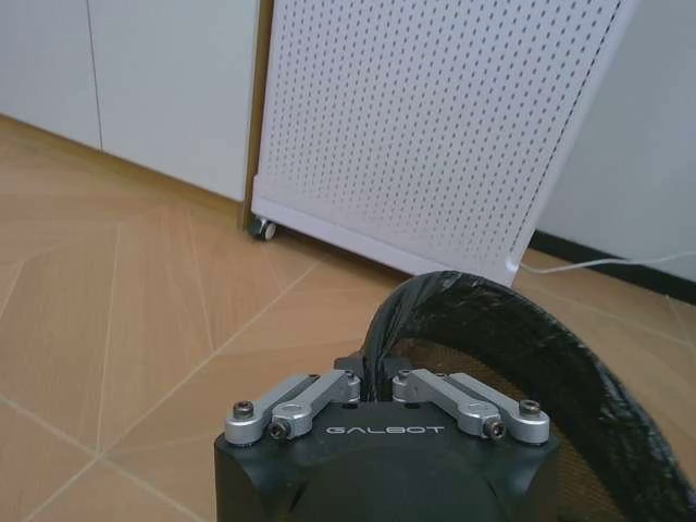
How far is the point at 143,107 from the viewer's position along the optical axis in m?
0.92

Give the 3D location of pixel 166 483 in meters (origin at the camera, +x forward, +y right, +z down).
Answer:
(0.454, -0.195, 0.231)

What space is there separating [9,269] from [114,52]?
0.50 metres

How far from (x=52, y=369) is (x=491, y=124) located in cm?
71.8

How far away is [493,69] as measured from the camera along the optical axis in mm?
639

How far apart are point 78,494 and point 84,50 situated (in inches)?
35.70

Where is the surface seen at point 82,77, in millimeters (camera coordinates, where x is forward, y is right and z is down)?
(950, -601, -429)

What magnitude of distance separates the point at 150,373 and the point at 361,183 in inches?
18.77

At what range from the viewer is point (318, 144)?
0.80 m

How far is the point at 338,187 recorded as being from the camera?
0.82 meters

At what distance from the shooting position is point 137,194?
1.02 meters

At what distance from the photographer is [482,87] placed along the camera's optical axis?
2.148ft

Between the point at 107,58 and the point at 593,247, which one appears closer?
the point at 107,58

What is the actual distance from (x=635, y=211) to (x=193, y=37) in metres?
1.10

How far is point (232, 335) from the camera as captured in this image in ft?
2.21

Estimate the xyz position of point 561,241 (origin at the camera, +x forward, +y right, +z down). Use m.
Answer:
(1.172, 0.587, -0.072)

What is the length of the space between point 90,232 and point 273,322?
1.449ft

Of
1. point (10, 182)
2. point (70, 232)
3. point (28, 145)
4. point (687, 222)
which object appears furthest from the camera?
point (28, 145)

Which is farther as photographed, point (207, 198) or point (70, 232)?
point (207, 198)

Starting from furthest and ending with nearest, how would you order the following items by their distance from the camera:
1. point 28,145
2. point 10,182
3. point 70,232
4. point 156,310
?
point 28,145 > point 10,182 > point 70,232 > point 156,310

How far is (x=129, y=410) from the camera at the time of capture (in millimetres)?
520

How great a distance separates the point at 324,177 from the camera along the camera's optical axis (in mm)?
826

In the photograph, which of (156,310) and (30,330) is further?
(156,310)
